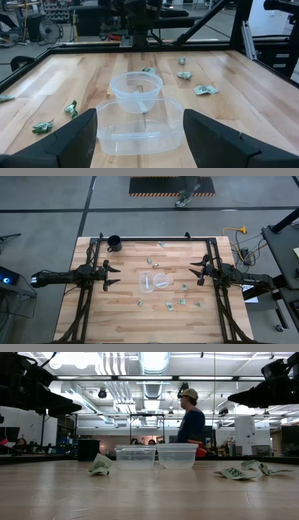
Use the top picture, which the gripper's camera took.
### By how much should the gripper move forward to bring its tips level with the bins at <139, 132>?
0.174 m

